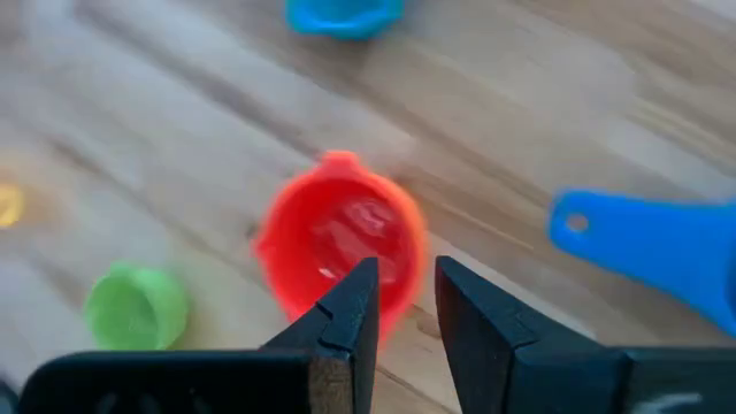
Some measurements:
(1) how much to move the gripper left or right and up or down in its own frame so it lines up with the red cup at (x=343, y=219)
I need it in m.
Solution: 0.028 meters to the left, 0.023 meters down
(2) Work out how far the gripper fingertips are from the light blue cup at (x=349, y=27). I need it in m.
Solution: 0.143 meters
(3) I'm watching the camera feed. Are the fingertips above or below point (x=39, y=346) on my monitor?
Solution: above
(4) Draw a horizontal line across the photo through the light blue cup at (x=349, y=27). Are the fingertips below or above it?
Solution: below
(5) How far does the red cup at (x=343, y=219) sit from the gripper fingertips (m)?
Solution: 0.105 meters
